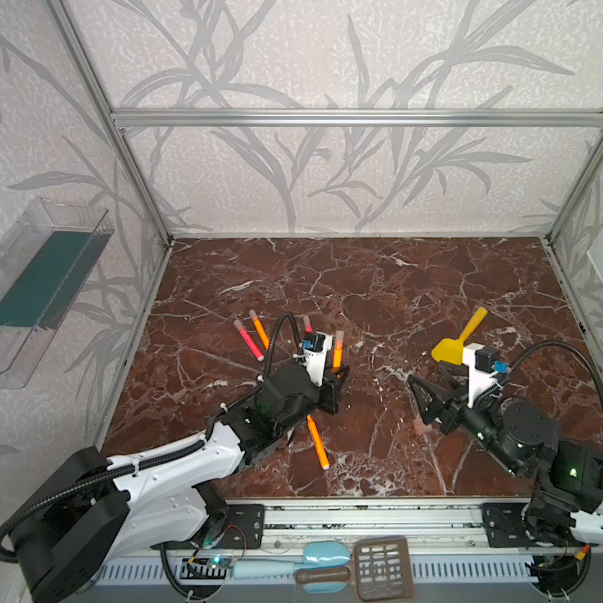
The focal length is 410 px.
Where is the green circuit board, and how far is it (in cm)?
(215, 567), 72.1 cm
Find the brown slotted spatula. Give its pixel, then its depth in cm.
(381, 570), 71.5 cm
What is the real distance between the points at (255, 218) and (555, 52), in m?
0.865
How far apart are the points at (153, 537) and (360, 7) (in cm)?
97.3
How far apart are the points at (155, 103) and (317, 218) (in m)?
0.516
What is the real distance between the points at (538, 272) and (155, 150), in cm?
109.2
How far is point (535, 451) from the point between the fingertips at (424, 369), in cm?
21.7
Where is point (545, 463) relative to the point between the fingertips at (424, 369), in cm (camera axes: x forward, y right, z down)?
-17.5, 12.4, 8.2
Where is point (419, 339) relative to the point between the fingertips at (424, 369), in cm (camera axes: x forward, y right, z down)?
30.6, 5.0, -0.2
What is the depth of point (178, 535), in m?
0.607
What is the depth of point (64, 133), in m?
0.846
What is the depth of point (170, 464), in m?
0.499
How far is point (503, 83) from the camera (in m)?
0.931
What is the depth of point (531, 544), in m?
0.728
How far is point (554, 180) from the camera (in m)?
1.142
